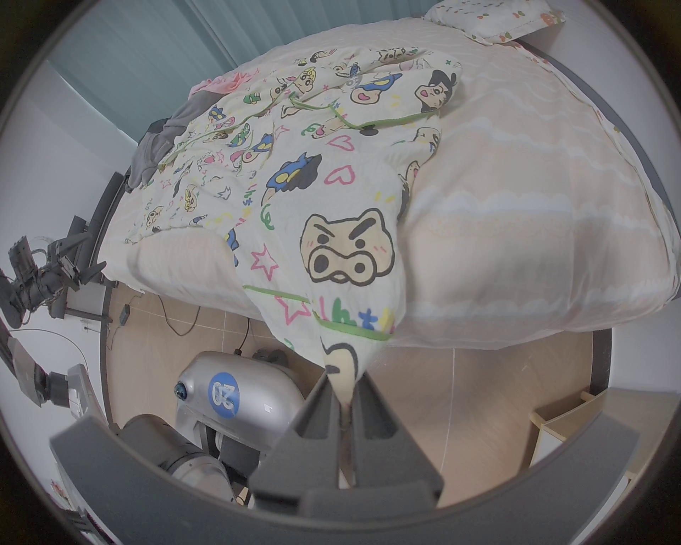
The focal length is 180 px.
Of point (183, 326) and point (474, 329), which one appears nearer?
point (474, 329)

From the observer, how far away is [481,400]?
37.3cm

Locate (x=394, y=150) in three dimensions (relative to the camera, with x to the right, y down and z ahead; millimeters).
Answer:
(37, -83, 109)

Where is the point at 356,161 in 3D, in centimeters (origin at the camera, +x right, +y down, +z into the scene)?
(1.0, -6.7, 10.2)

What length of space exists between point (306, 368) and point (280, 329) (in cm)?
48.7

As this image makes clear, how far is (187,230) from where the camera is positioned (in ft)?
0.572

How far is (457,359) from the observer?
1.397 ft

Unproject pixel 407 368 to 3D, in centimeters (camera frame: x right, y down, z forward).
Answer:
(18.1, 26.3, 45.3)

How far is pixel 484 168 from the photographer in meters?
0.103

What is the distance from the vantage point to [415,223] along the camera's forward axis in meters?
0.106

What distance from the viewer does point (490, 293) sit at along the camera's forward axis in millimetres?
100

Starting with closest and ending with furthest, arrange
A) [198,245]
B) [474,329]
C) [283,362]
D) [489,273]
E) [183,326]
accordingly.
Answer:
1. [489,273]
2. [474,329]
3. [198,245]
4. [283,362]
5. [183,326]

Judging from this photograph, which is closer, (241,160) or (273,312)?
(273,312)

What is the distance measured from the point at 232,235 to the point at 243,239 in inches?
0.55

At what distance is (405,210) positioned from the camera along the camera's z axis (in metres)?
0.107

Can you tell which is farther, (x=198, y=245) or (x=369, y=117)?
(x=198, y=245)

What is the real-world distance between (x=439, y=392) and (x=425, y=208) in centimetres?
52.7

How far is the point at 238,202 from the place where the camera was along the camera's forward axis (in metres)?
0.150

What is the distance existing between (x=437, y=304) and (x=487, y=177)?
0.099m

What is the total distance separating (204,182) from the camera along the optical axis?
0.599 feet

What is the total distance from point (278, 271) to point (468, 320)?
0.443 ft

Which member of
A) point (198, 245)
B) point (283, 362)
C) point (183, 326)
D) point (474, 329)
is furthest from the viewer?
point (183, 326)

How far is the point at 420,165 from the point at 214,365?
495mm
